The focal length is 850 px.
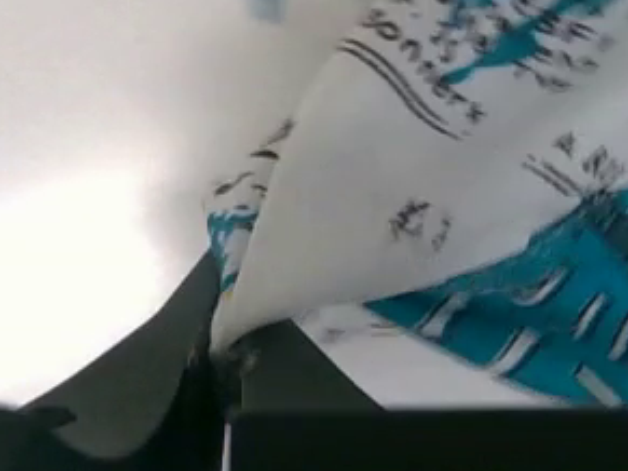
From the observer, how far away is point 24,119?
0.876ft

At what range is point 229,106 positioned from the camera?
0.888ft

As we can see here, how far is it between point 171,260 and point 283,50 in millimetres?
77

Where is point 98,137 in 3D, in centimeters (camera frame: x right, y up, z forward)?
(-7.0, 3.2, 26.9)

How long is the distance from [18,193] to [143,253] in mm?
45

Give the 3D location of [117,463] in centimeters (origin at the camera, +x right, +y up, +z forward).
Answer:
(-1.0, -1.1, 4.3)

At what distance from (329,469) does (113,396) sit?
0.173 ft

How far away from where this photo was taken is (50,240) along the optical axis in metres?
0.270

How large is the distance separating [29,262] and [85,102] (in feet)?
0.179

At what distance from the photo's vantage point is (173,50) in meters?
0.269

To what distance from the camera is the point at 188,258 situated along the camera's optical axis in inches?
10.74

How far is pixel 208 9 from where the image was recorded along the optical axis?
0.881 feet

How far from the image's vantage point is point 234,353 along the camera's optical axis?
9.6 cm

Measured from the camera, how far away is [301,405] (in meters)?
0.081

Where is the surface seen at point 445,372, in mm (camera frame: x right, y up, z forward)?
(41, -42, 271)

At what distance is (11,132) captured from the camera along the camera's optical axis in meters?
0.267
